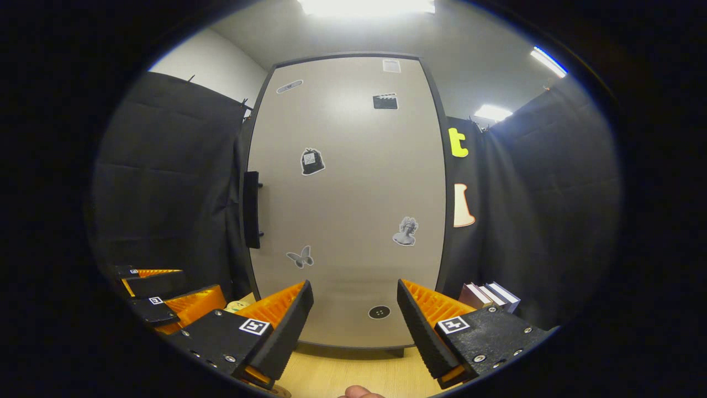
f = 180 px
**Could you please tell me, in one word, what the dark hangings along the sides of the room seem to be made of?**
Fabric

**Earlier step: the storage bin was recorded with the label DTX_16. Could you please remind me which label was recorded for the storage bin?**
DTX_16

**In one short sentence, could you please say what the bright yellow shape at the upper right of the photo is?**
It is a yellow letter "t".

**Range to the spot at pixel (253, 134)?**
about 30.5 cm

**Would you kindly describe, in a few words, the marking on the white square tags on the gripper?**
Black-and-white, code-like pattern

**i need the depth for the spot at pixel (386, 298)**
about 28.3 cm

